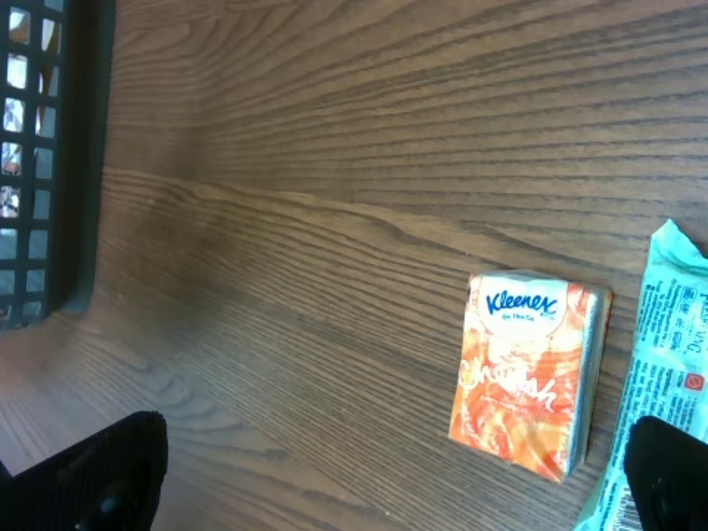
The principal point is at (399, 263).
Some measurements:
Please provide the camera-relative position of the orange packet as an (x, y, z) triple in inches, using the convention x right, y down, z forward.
(2.0, 0.8, 7.1)
